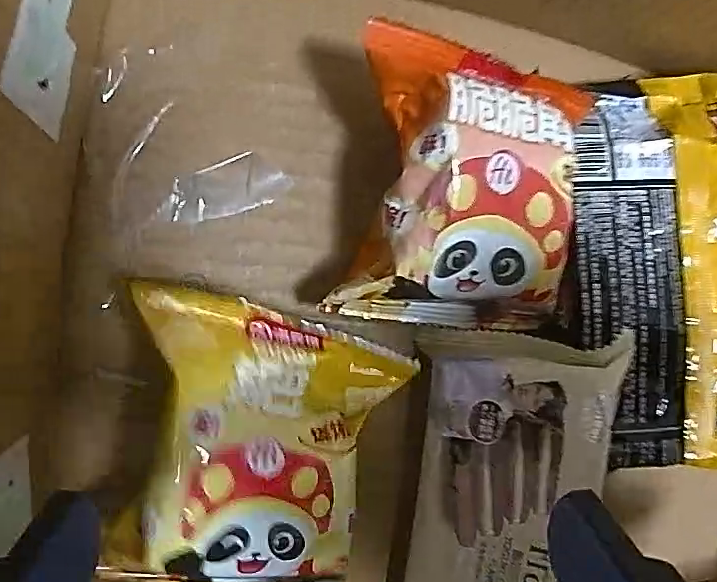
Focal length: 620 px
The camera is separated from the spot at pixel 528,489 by 16.5 cm.
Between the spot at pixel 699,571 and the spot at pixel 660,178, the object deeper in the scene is the spot at pixel 699,571.
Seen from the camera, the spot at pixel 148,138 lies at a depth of 17.7 cm.
